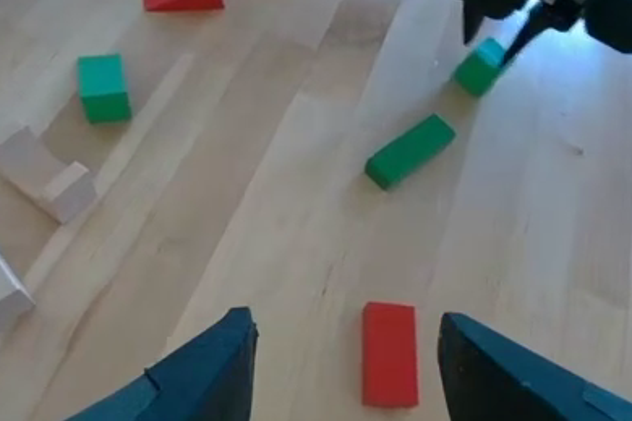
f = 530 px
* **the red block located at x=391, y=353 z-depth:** 12.6 in
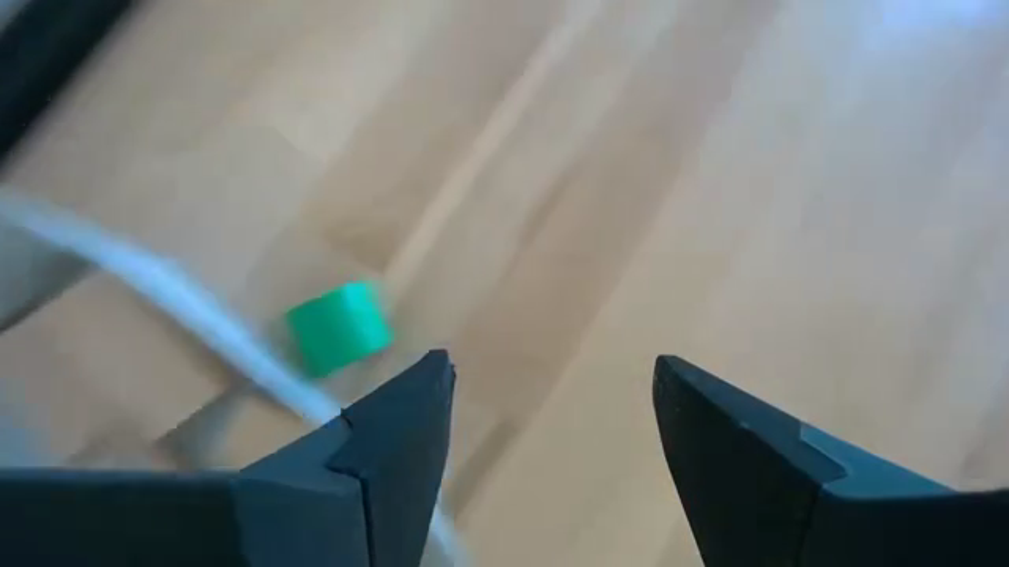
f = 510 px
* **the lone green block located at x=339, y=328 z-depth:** 8.4 in
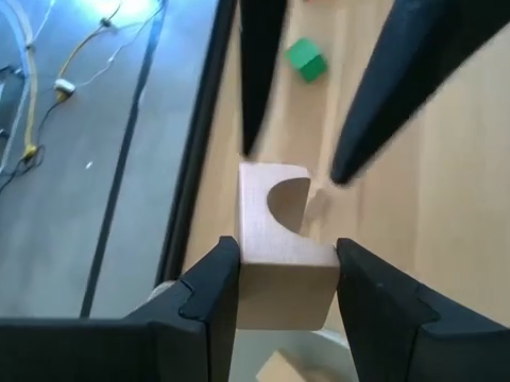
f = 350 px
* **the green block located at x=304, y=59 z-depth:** 14.7 in
